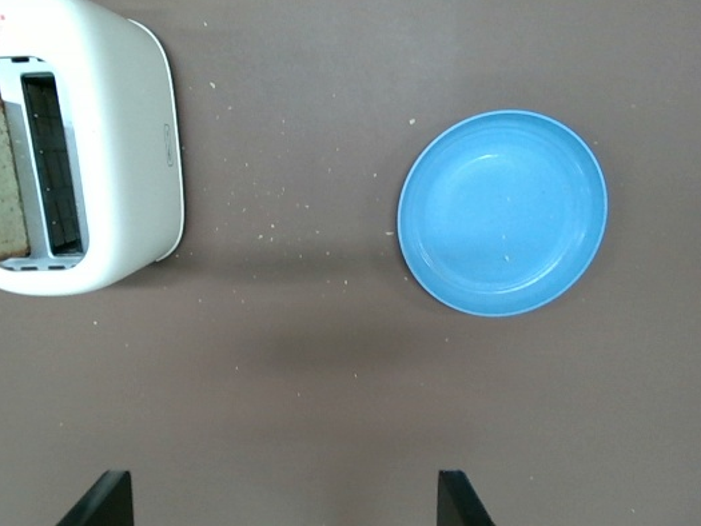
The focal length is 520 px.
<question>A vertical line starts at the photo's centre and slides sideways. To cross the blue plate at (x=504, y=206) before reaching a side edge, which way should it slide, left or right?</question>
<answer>right</answer>
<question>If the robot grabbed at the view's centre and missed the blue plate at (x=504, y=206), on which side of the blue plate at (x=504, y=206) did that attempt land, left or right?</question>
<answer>left</answer>
